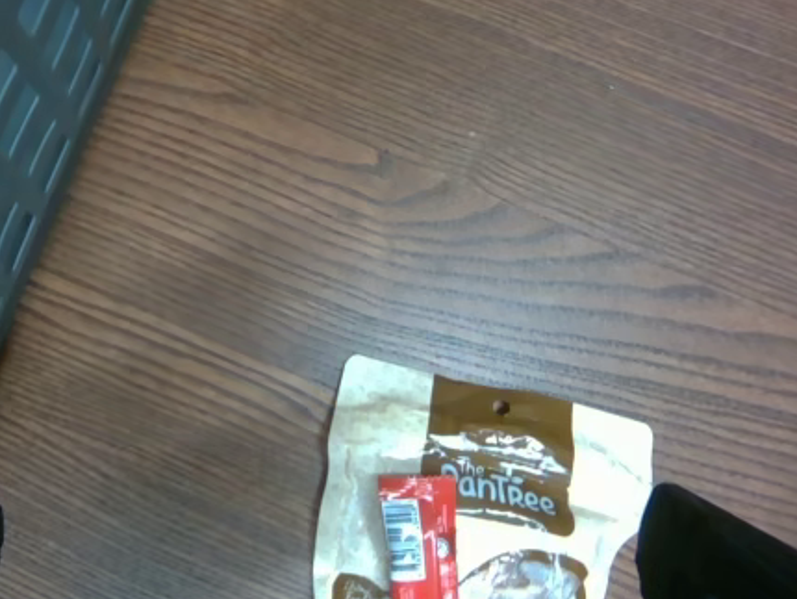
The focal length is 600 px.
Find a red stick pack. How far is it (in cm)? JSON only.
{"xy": [416, 497], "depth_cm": 26.0}
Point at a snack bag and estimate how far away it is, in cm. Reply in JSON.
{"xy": [543, 458], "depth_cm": 27.7}
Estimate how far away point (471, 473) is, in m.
0.270
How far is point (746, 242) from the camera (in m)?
0.312
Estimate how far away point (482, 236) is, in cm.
30.7
